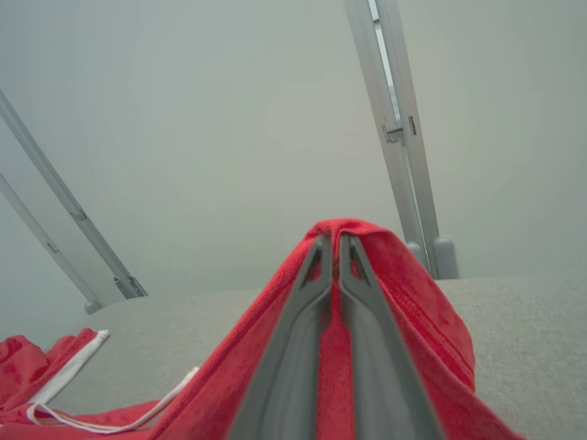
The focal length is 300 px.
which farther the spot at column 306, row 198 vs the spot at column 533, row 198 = spot at column 306, row 198
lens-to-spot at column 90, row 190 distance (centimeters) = 97.7
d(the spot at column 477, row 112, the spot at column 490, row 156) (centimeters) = 8.4
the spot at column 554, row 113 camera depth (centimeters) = 43.4
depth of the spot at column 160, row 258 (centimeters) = 101.4
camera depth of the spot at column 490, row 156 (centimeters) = 50.4
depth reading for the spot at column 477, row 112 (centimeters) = 48.1
